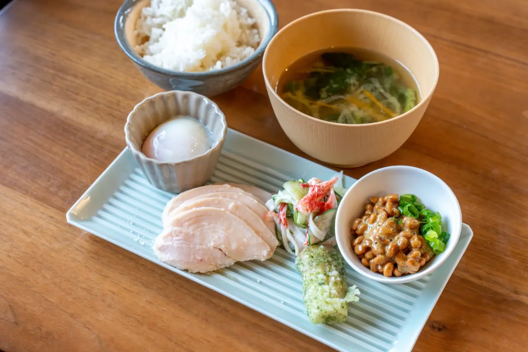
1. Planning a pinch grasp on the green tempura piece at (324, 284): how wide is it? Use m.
Maybe 0.029 metres.
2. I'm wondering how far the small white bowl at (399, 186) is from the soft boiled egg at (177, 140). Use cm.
Best guess: 16.0 centimetres.
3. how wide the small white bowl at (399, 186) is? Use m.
About 0.083 metres, judging by the image.
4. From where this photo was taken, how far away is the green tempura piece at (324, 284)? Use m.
Depth: 0.461 metres.
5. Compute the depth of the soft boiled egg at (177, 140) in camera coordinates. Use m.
It's roughly 0.520 metres from the lens.
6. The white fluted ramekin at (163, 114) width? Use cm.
Approximately 7.2 centimetres.
